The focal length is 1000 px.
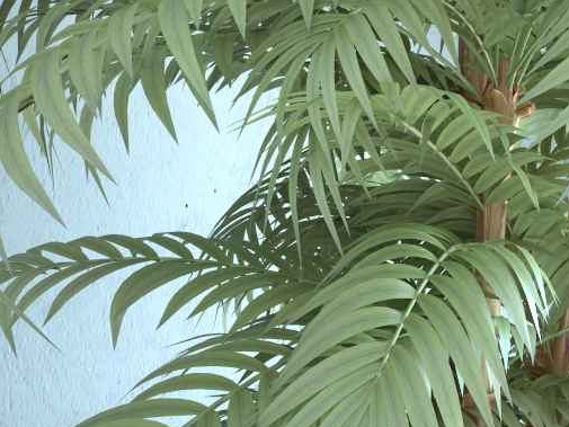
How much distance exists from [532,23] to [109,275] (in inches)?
48.2

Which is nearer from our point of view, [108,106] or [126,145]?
[126,145]

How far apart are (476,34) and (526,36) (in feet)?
0.15

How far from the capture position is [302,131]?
0.73 metres

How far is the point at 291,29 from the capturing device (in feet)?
2.09

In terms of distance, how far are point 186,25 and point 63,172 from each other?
4.05 feet

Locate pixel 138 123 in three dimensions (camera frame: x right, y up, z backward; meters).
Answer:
(-0.26, 0.16, -1.83)

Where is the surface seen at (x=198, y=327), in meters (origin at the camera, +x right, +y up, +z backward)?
(-0.16, -0.21, -1.93)

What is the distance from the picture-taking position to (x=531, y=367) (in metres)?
0.94

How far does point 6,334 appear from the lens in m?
0.73

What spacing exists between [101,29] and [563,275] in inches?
17.9

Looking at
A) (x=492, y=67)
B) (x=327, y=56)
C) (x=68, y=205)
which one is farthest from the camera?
(x=68, y=205)

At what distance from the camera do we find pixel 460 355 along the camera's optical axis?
622 mm

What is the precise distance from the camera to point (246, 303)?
77.4 inches

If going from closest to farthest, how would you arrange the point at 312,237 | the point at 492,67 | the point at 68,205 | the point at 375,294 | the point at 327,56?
1. the point at 327,56
2. the point at 375,294
3. the point at 492,67
4. the point at 312,237
5. the point at 68,205

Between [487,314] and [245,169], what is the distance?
1298 millimetres

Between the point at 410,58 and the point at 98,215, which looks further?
the point at 98,215

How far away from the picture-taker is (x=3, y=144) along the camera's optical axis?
53 cm

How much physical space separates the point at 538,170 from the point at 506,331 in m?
0.16

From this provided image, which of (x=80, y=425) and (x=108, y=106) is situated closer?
(x=80, y=425)

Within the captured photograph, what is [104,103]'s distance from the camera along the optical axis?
5.92 feet

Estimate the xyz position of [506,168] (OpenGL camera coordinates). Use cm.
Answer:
(17, 3, -76)

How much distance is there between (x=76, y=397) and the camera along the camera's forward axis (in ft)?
6.03
